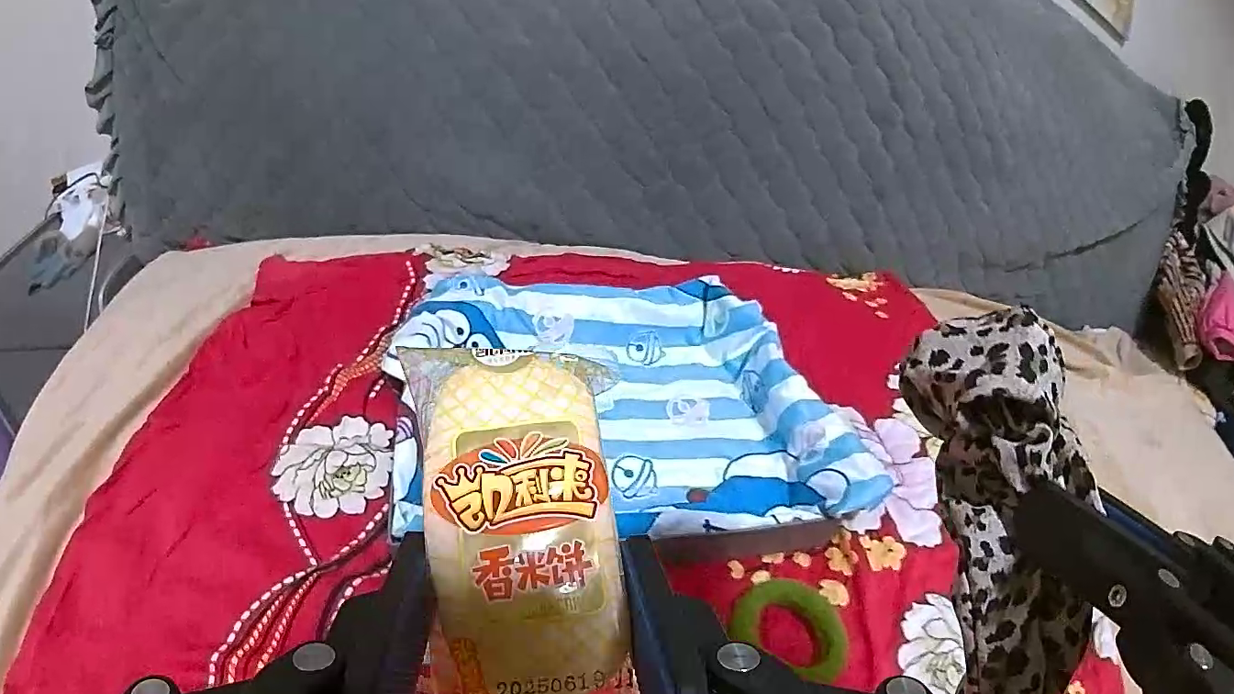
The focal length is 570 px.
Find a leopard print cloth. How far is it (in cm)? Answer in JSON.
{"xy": [987, 380], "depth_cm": 10.1}
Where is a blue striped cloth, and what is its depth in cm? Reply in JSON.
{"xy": [717, 438], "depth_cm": 43.5}
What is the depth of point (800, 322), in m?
0.555
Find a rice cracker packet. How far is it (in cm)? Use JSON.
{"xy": [528, 645], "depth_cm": 10.1}
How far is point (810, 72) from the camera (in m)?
0.577
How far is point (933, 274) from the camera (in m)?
0.726
